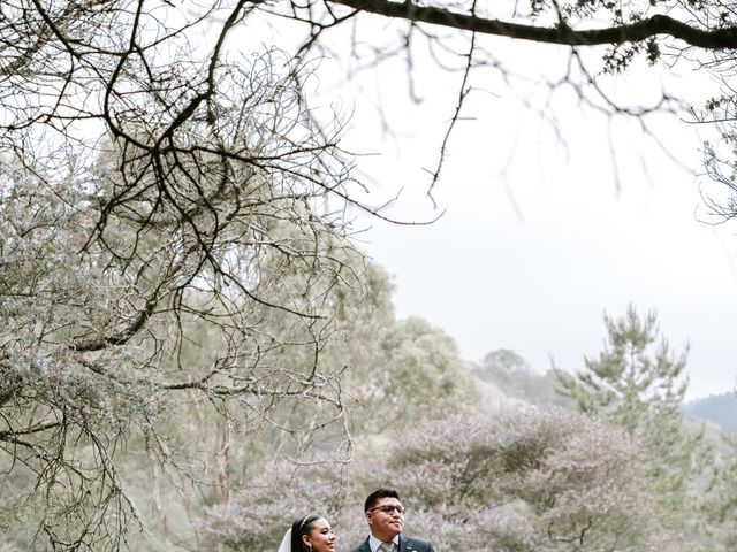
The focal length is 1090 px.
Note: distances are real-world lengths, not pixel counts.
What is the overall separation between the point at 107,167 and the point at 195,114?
1415 millimetres

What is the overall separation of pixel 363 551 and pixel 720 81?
2.75 meters

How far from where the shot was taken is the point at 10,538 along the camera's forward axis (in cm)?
1420

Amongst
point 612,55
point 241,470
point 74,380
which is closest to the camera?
point 612,55

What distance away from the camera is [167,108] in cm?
277

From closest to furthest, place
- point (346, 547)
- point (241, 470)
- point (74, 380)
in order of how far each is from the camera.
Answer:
point (74, 380), point (346, 547), point (241, 470)

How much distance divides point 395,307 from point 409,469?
1133 cm

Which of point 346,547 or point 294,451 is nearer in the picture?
point 346,547

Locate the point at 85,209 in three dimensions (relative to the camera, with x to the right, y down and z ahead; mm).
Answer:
(-1465, -343, 5633)

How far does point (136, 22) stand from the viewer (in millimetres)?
2326

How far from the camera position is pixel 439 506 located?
1357 cm

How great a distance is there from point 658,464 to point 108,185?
1944 centimetres

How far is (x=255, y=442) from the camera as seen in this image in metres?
21.4

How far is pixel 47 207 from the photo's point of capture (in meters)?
5.57

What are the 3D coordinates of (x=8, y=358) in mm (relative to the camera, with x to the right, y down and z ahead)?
(-1693, 387, 5113)

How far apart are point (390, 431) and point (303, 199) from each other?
70.4 ft

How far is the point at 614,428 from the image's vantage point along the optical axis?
51.4 feet

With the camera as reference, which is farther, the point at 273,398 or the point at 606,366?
the point at 606,366

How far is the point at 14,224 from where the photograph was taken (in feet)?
17.6

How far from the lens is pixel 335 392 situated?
602 centimetres

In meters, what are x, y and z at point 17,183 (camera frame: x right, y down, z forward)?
(-1.80, -0.47, 5.57)

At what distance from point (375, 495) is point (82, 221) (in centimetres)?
203

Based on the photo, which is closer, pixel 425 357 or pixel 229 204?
pixel 229 204
